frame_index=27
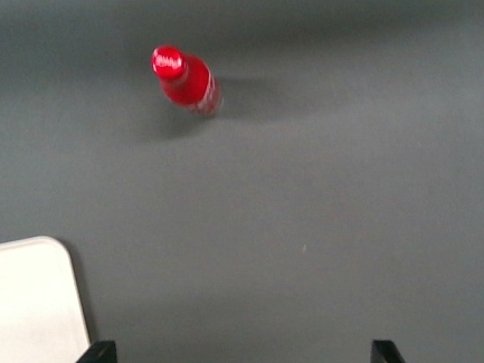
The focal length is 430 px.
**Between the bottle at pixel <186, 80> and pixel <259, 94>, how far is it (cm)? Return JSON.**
{"answer_cm": 17.0}

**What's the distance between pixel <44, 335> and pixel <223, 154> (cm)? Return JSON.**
{"answer_cm": 34.1}

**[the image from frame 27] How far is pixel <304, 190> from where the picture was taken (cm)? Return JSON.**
{"answer_cm": 55.1}

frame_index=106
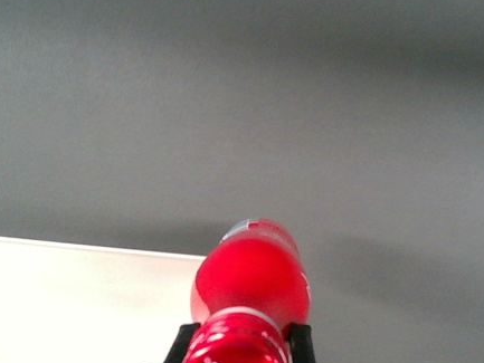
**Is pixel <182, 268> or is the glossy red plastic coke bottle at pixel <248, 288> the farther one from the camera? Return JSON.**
{"answer": "pixel <182, 268>"}

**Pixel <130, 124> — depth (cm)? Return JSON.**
{"answer_cm": 42.9}

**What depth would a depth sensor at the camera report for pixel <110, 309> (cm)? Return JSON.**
{"answer_cm": 44.4}

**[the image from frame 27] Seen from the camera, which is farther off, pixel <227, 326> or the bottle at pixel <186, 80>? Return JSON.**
{"answer": "pixel <227, 326>"}

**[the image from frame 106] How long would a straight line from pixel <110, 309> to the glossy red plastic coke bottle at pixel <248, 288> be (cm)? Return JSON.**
{"answer_cm": 33.5}

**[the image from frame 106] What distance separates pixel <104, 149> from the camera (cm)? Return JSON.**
{"answer_cm": 43.4}

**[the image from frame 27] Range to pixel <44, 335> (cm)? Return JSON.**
{"answer_cm": 58.0}

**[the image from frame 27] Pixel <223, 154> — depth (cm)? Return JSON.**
{"answer_cm": 55.7}

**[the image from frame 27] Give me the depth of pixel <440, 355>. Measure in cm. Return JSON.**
{"answer_cm": 54.4}

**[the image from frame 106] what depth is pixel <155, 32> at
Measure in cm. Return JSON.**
{"answer_cm": 42.0}

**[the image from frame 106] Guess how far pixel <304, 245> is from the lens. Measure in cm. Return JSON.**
{"answer_cm": 40.9}

